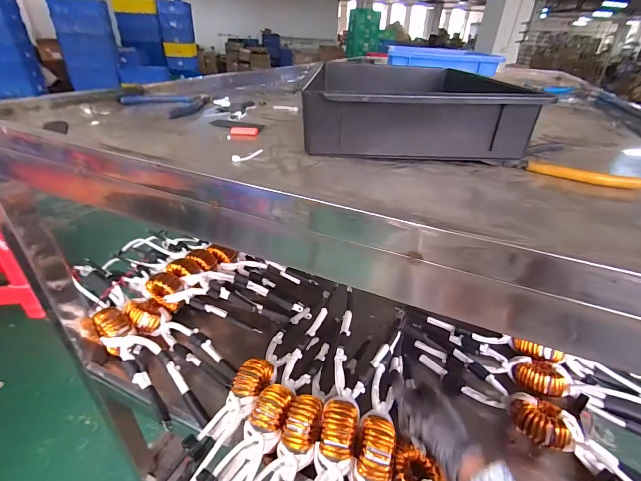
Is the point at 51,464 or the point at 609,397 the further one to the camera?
the point at 51,464

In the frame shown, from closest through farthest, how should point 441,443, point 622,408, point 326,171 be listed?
1. point 326,171
2. point 441,443
3. point 622,408

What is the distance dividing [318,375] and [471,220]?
1.198 feet

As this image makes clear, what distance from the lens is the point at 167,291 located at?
0.620 m

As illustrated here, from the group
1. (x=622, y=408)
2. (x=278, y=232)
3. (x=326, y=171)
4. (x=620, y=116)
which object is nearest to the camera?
(x=278, y=232)

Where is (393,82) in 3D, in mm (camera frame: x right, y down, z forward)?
(136, -295, 621)

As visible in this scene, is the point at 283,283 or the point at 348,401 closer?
the point at 348,401

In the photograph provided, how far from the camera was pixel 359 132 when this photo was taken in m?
0.332

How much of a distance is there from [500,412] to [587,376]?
17.5 centimetres

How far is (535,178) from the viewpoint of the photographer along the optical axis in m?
0.320

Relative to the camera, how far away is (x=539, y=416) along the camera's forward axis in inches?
18.28

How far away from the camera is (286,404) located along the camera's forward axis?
437 millimetres

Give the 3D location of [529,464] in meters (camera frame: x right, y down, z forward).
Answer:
(0.300, 0.322, 0.479)

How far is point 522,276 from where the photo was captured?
7.88 inches

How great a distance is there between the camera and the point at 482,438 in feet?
1.704

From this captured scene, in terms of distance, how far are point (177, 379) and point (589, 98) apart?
112.2cm

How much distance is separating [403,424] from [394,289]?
364 mm

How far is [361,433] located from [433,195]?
305mm

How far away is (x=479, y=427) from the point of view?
1.732 feet

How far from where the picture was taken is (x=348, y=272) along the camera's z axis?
0.237m

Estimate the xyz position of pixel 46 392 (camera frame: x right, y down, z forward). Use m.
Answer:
(-1.206, 0.668, 1.462)

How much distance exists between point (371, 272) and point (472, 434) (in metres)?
0.462

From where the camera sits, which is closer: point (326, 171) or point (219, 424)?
point (326, 171)
